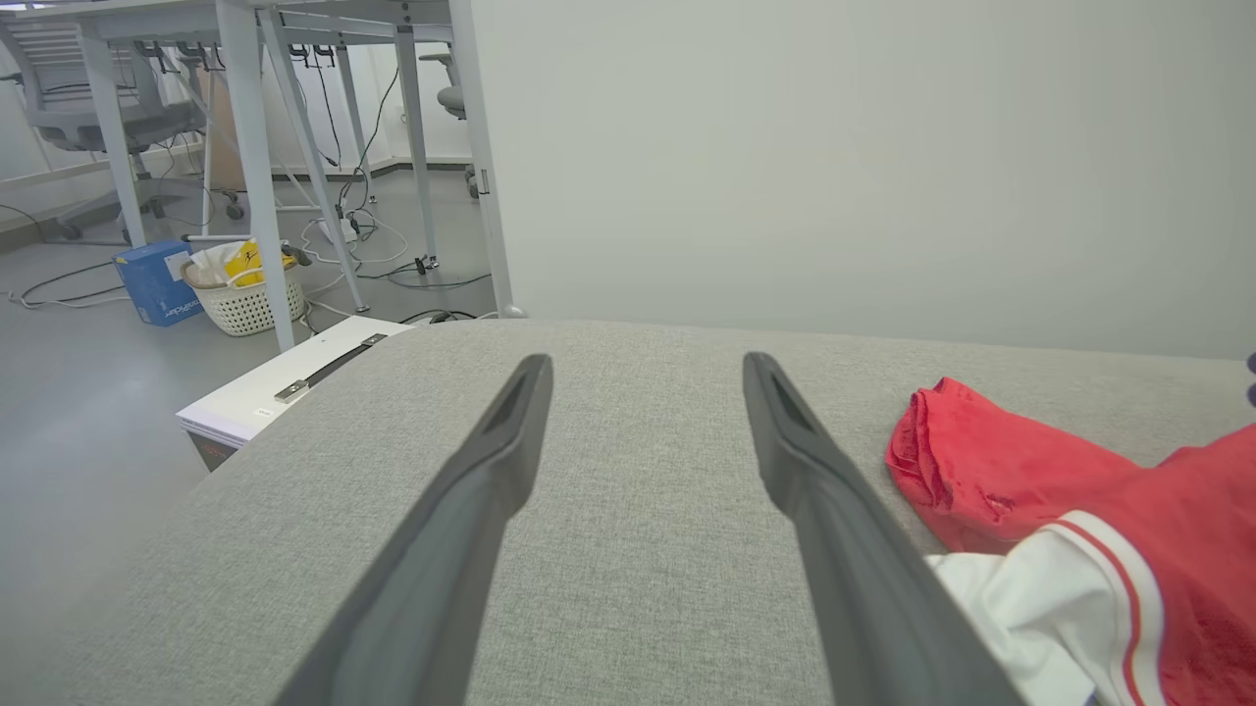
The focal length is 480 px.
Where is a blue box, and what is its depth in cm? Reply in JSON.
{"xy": [163, 297], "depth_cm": 126.8}
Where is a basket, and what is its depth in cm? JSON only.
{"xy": [237, 307], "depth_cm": 121.7}
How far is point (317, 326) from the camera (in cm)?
126.9
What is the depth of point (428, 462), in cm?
30.1
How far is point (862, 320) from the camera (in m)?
0.66
